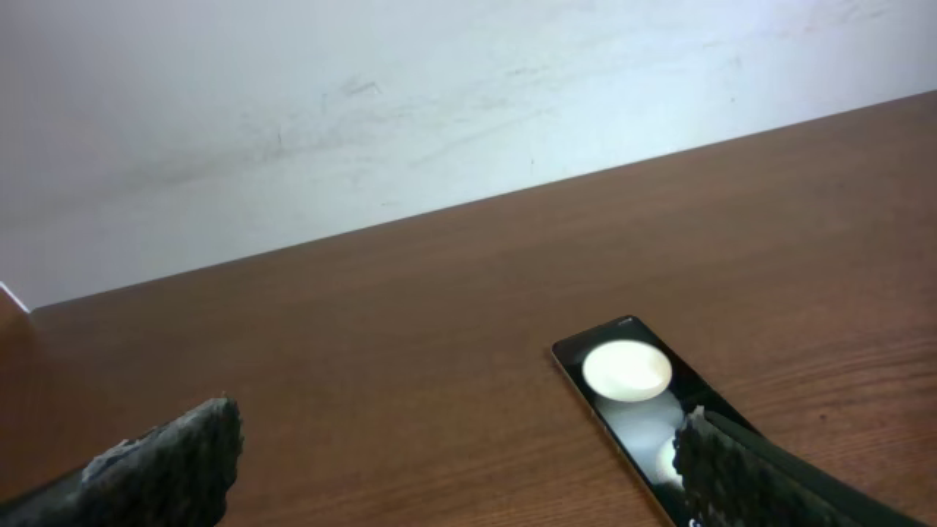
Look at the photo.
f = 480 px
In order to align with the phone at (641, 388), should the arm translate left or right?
right
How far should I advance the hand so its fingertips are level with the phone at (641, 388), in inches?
6.5
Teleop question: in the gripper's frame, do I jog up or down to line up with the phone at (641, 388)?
down
